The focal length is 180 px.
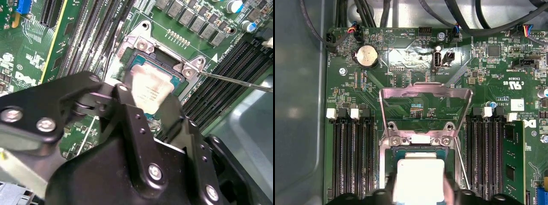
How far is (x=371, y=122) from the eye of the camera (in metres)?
0.164

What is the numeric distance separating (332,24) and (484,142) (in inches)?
7.53

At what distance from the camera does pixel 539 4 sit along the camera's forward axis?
0.166 meters

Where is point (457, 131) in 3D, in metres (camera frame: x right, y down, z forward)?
(0.043, 0.027, 0.166)

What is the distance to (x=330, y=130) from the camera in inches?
6.43

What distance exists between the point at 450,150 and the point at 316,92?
0.133 meters

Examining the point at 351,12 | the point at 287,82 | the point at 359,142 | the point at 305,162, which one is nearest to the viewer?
the point at 287,82

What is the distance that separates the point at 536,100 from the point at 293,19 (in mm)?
219

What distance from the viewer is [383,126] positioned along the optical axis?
16.6 cm

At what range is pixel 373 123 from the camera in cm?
16.5

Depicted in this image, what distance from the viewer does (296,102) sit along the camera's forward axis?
0.127 meters

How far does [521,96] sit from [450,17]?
0.355 ft

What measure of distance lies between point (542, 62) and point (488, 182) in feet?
0.419

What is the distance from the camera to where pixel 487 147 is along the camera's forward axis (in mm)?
163

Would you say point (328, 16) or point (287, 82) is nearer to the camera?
point (287, 82)

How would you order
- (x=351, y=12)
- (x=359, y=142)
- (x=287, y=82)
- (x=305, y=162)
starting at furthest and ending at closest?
(x=351, y=12)
(x=359, y=142)
(x=305, y=162)
(x=287, y=82)

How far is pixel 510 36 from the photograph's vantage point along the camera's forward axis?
0.571ft

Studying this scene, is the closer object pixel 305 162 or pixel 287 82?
pixel 287 82

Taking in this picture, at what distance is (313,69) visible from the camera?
0.151m

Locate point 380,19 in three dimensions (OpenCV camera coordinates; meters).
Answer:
(-0.033, -0.089, 0.189)

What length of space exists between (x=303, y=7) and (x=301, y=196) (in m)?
0.144

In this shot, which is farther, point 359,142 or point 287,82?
point 359,142

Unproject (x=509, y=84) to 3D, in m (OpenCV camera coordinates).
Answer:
(0.096, -0.017, 0.171)
